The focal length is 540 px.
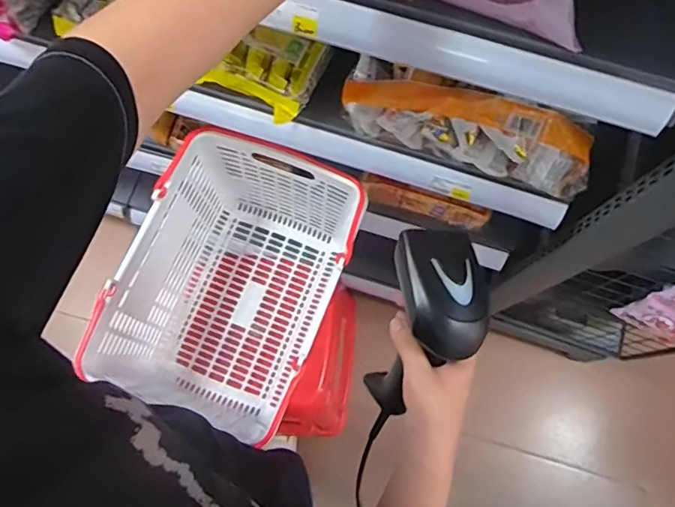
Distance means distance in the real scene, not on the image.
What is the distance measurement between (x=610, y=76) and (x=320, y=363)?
2.239 feet

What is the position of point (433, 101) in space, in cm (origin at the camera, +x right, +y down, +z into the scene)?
(11.9, -19.0, 67.0)

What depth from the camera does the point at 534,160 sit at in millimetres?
688

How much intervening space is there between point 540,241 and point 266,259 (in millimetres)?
502

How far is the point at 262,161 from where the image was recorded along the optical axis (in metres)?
0.905

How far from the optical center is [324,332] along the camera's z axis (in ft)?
3.317

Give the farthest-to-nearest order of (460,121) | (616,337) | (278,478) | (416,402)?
(616,337) → (460,121) → (278,478) → (416,402)

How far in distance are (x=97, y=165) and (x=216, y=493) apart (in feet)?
0.728

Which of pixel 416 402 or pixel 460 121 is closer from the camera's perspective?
pixel 416 402

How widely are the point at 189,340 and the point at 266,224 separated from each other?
26.4 centimetres

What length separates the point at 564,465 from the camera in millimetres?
1469

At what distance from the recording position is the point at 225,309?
100.5cm

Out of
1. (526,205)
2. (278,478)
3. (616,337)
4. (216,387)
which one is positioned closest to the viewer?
(278,478)

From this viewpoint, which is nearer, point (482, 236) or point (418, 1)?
point (418, 1)

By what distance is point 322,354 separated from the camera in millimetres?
1010

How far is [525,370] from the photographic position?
164.5 centimetres

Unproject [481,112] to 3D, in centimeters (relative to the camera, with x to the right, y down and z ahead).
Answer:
(17.9, -17.6, 66.6)

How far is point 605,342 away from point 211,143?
3.322 feet

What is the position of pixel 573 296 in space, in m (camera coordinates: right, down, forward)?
(0.490, 0.090, 1.115)

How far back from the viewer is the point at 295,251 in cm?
103.8

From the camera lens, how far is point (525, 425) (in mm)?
1648

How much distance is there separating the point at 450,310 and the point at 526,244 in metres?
0.625

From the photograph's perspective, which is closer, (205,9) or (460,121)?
(205,9)
